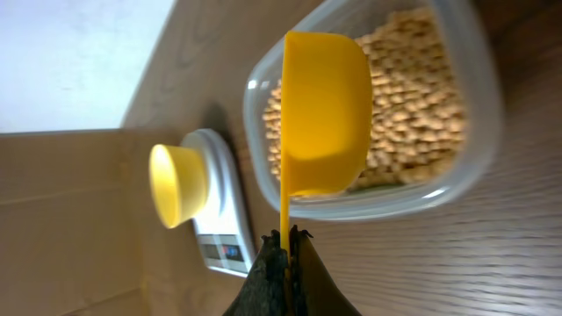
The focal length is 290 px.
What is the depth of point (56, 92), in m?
0.743
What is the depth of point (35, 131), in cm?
97.3
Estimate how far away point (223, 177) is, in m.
0.383
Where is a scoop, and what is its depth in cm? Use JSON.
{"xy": [327, 91], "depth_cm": 9.4}
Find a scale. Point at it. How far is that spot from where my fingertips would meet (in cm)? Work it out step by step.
Where the fingertips would meet: pixel (277, 261), depth ≈ 9.5 cm
Scale: pixel (223, 233), depth ≈ 41.0 cm
Forward = object depth - fingertip depth = 41.0 - 9.5 = 31.5 cm
Right of the fingertips ≈ -7.8 cm
Down from the fingertips ≈ 7.7 cm
Total distance = sqrt(forward^2 + right^2 + down^2) = sqrt(31.5^2 + (-7.8)^2 + 7.7^2) = 33.4 cm
